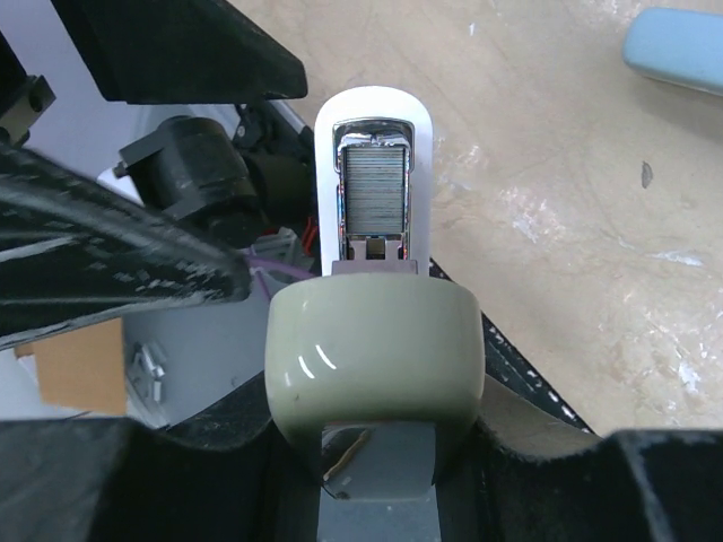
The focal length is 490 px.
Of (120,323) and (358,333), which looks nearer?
(358,333)

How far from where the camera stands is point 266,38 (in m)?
0.162

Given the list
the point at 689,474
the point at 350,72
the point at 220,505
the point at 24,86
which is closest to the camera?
the point at 689,474

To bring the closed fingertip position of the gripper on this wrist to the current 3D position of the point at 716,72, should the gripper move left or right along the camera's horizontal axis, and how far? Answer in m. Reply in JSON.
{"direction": "right", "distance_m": 0.150}

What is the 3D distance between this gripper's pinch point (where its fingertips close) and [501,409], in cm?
6.5

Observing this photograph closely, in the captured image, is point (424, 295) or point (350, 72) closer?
point (424, 295)

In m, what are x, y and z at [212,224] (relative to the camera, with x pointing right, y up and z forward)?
(-0.099, 0.031, 0.334)

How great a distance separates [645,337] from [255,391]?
0.888 ft

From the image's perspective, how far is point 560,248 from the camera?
310 mm

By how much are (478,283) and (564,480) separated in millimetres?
318

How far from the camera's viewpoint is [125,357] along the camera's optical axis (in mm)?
735

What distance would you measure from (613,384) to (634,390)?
0.012 metres

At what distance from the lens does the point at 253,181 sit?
388 millimetres

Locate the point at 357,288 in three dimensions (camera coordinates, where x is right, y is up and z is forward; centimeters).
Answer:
(-0.1, -0.3, 8.1)

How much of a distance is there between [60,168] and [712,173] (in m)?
0.289

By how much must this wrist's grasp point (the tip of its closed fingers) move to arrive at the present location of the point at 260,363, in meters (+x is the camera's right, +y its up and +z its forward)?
(-0.115, -0.072, 0.392)

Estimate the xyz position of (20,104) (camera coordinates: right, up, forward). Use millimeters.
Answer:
(-108, 53, 160)

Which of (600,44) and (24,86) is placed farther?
(600,44)

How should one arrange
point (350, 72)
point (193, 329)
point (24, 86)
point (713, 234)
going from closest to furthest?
point (24, 86) → point (713, 234) → point (350, 72) → point (193, 329)

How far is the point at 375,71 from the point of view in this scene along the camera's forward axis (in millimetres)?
380

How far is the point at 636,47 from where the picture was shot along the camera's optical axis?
0.758 ft

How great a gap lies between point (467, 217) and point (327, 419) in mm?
291

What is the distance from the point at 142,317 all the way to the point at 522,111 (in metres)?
0.590

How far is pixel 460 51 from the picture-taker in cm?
33.0

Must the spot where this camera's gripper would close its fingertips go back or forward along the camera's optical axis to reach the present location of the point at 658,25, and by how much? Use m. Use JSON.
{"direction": "forward", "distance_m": 0.075}

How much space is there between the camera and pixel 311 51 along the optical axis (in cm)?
41.8

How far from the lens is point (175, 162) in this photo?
0.332 meters
